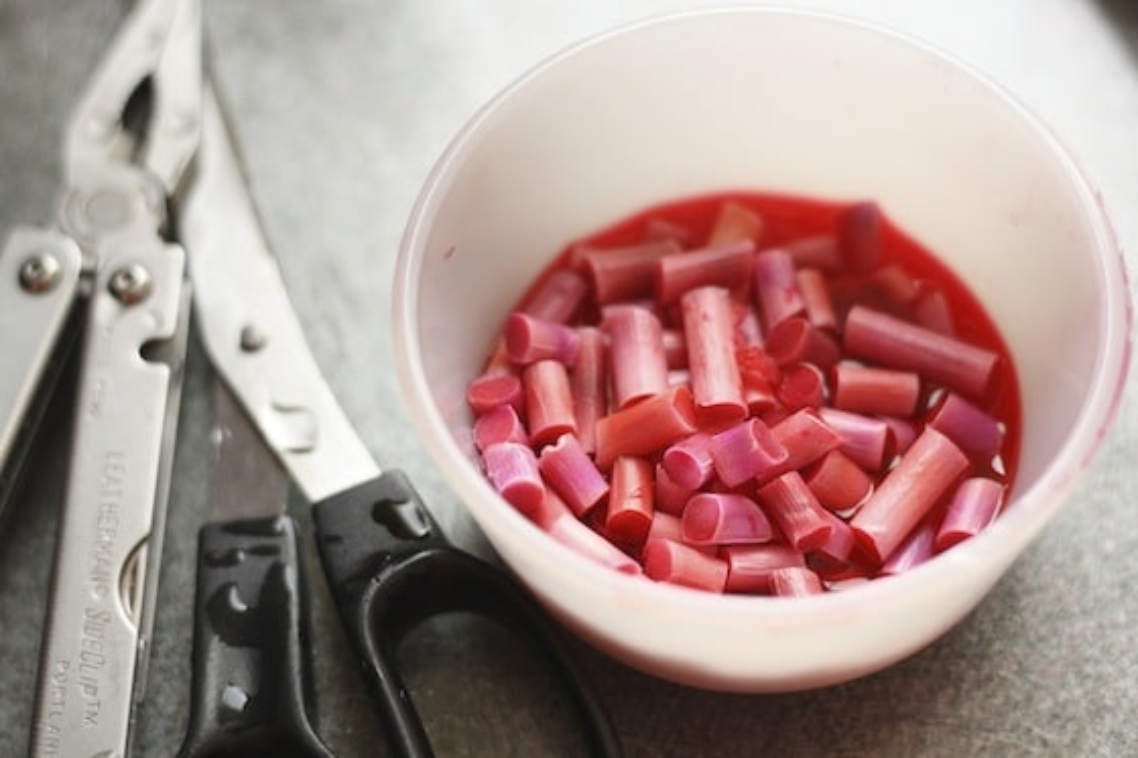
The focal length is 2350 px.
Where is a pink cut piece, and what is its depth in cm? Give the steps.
Location: (919, 352)
Endpoints: (846, 324), (992, 379)
Span in pixels = sqrt((992 - 846)^2 + (379 - 324)^2) = 156 px
True span: about 3.1 cm
Depth = focal length * true span / span in pixels = 2350 * 3.1 / 156 = 46.7 cm
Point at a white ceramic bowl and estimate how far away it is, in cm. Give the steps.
Location: (773, 143)
Endpoints: (419, 210), (1120, 374)
Span in pixels = sqrt((1120 - 419)^2 + (374 - 210)^2) = 720 px
True span: about 14.2 cm
Depth = focal length * true span / span in pixels = 2350 * 14.2 / 720 = 46.3 cm
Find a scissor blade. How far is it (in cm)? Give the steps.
Location: (263, 326)
Endpoints: (206, 90), (328, 496)
Span in pixels = sqrt((328 - 206)^2 + (496 - 90)^2) = 424 px
True span: about 8.7 cm
Depth = focal length * true span / span in pixels = 2350 * 8.7 / 424 = 48.2 cm
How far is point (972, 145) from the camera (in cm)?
46.2
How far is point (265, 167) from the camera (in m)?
0.535
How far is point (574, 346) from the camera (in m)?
0.471
